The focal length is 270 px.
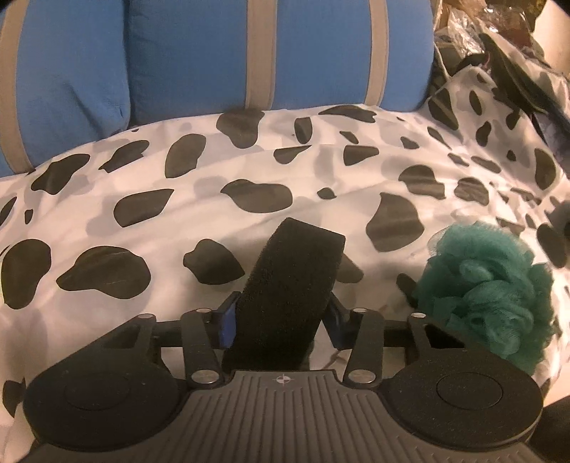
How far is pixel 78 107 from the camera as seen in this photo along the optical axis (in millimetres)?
244

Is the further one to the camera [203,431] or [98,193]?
[98,193]

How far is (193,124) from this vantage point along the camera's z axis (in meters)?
0.33

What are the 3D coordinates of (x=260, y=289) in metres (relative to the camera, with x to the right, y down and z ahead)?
(-0.011, 0.026, 0.130)

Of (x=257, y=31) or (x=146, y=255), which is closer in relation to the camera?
(x=146, y=255)

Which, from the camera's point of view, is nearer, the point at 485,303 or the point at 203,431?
the point at 203,431

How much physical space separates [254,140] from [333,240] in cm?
23.4

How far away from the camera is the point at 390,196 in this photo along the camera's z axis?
10.93 inches

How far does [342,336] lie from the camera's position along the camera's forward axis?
0.10 metres

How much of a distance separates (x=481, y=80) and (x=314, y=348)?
621mm

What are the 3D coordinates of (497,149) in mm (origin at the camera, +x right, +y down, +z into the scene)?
(448, -183, 393)

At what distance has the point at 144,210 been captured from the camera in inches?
8.70

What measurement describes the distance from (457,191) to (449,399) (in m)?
0.35

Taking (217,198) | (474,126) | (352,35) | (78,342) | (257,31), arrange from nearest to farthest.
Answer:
(78,342), (217,198), (257,31), (352,35), (474,126)

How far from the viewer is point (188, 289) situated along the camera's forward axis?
0.19 m

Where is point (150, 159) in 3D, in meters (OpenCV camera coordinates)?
(-0.151, -0.089, 0.266)

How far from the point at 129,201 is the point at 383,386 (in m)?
0.25

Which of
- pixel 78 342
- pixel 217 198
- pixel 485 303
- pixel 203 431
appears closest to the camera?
pixel 203 431

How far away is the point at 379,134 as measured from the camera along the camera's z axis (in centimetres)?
36.2

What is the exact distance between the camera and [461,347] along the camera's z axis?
0.07 meters

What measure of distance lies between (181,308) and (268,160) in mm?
197

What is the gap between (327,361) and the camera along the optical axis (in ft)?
0.54

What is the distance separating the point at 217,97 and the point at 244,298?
1.076ft
